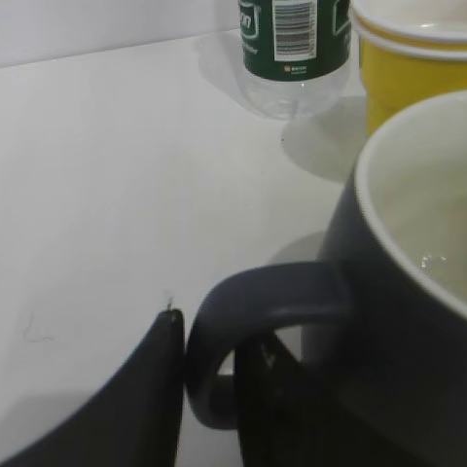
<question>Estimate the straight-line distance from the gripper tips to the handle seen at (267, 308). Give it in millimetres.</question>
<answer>39 mm</answer>
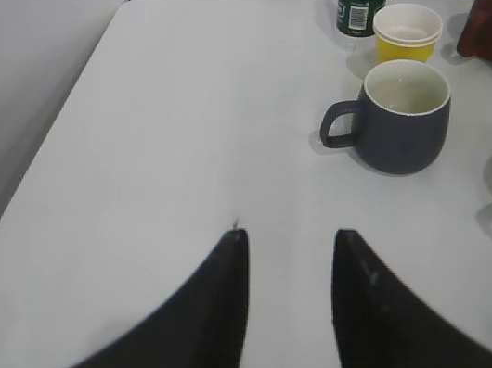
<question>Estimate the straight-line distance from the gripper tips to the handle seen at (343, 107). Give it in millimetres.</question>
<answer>313 mm</answer>
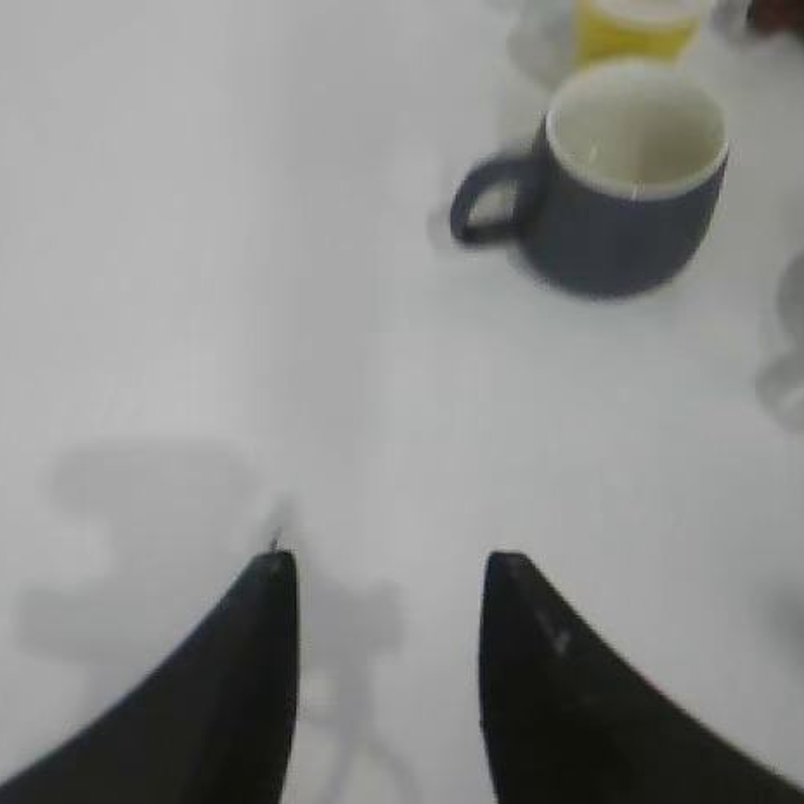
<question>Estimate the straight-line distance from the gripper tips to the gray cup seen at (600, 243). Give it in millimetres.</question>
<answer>283 mm</answer>
